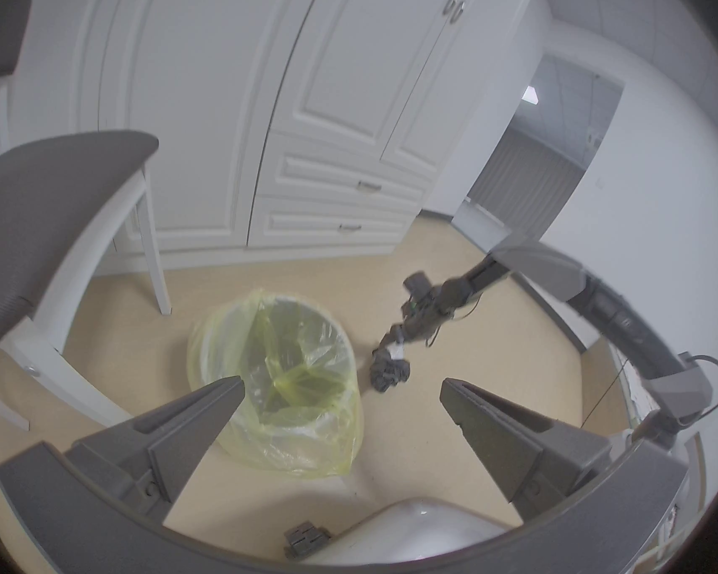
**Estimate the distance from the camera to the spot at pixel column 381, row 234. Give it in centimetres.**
101.9 centimetres

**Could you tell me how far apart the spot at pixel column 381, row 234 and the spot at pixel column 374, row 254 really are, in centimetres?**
13.5 centimetres

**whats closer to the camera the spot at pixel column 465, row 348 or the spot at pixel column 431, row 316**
the spot at pixel column 431, row 316

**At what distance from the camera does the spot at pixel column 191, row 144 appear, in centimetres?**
34.5 centimetres

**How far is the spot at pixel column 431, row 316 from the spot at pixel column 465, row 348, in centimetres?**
58.6 centimetres

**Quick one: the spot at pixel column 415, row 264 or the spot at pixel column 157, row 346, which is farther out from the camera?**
the spot at pixel column 415, row 264

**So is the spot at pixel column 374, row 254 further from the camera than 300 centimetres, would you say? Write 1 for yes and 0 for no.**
0

